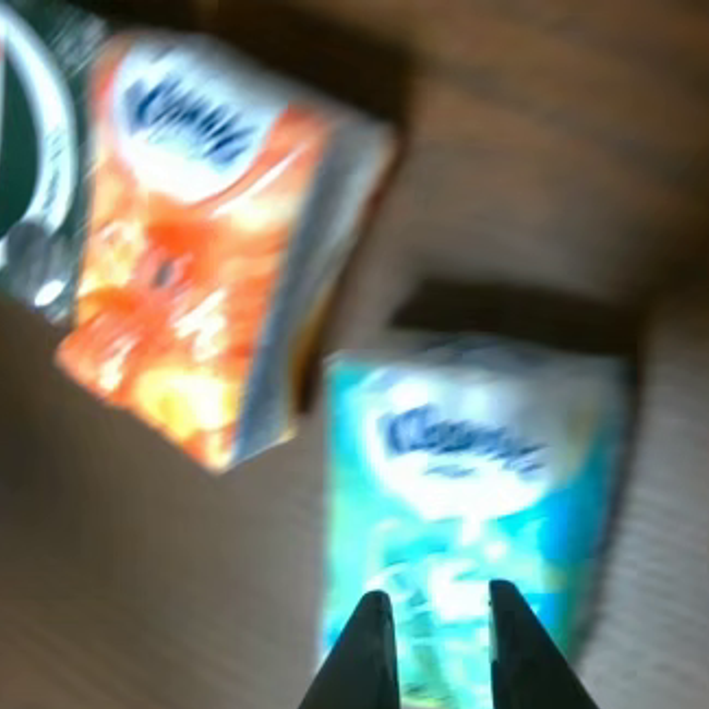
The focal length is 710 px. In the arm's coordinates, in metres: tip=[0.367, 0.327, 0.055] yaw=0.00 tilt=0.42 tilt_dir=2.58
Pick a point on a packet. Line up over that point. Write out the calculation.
Packet: at (478, 422)
Where the gripper would land: (484, 555)
Error right in the image ≈ -0.001 m
Error up in the image ≈ 0.023 m
Image right, in the arm's axes = (cos(yaw), sin(yaw)) = (cos(0.00), sin(0.00)) = (1.000, 0.000)
Image up, in the arm's axes = (-sin(yaw), cos(yaw)) = (0.000, 1.000)
Move = error right × image right + error up × image up = -0.001 × (1.000, 0.000) + 0.023 × (0.000, 1.000) = (-0.001, 0.023) m
Target = tip + move = (0.367, 0.327) + (-0.001, 0.023) = (0.366, 0.350) m
Length of the move = √((-0.001)² + 0.023²) = 0.023 m
Lined up to begin with (within 0.02 m)? 0.023 ≥ 0.02, so no
